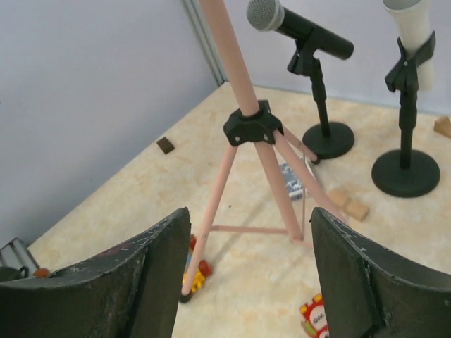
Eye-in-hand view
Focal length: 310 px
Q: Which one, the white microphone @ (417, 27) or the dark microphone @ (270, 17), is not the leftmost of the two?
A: the white microphone
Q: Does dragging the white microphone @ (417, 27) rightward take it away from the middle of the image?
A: yes
